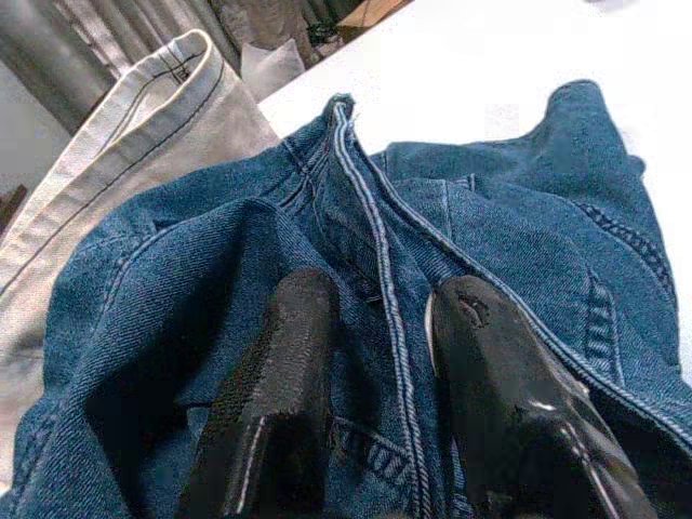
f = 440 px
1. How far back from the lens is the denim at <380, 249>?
Depth: 0.101 m.
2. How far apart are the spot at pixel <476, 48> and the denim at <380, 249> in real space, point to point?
Somewhere around 0.449 m.
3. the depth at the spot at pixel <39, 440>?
Its depth is about 0.098 m.
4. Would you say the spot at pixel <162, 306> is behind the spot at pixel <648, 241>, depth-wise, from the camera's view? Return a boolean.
False
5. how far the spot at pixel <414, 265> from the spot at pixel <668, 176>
Looks like 0.211 m.
